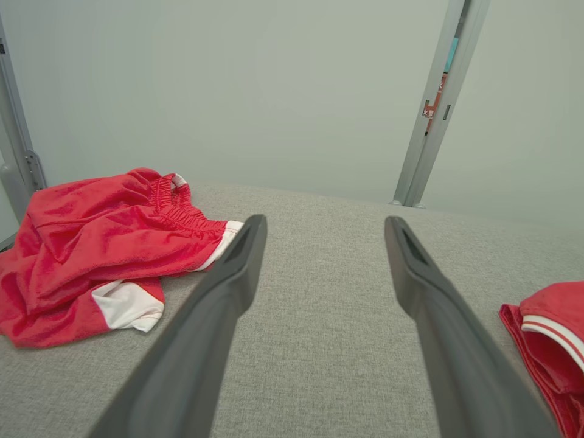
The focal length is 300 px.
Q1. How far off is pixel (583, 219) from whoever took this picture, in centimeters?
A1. Around 73.4 centimeters.

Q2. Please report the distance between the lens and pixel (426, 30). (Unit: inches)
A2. 22.6 inches, roughly.

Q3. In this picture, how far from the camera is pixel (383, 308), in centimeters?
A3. Maybe 26.4 centimeters.

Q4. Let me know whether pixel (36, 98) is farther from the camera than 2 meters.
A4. no

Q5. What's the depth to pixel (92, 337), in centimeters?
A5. 22.6 centimeters, roughly.

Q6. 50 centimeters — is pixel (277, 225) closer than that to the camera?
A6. yes

